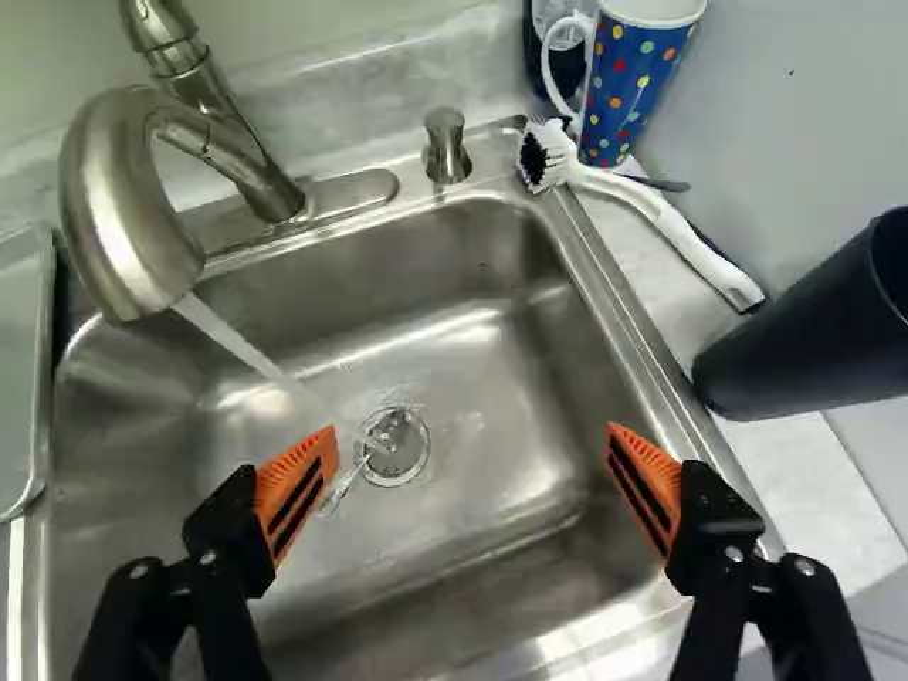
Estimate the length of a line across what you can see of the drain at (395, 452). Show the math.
Actual size ≈ 11.3 cm
Endpoints: (395, 407), (395, 485)
Size in pixels = 485 - 407 = 78 px
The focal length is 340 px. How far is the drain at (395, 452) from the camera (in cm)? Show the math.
Depth = focal length × actual size / size in pixels = 340 × 11.3 / 78 = 49.3 cm
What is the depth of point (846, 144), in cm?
21.6
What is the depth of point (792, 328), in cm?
19.3
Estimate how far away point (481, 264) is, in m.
0.473
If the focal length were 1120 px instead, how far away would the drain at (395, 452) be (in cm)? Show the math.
Depth = focal length × actual size / size in pixels = 1120 × 11.3 / 78 = 162.3 cm
